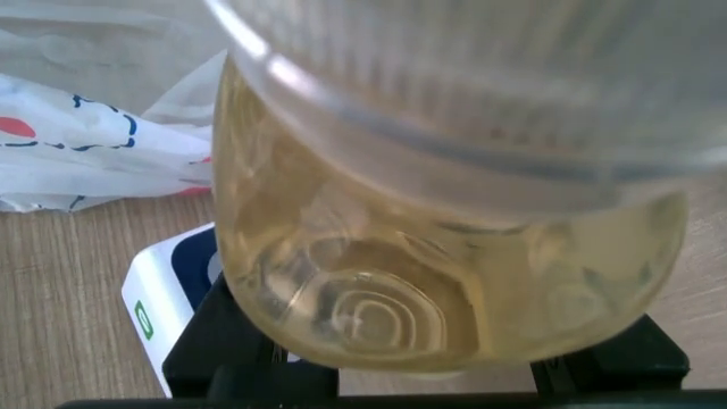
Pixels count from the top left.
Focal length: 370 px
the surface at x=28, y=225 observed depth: 6.8 in.
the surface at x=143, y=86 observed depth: 9.1 in.
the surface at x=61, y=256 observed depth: 6.8 in.
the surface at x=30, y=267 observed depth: 6.4 in.
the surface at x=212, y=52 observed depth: 10.8 in.
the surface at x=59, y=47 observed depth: 8.5 in.
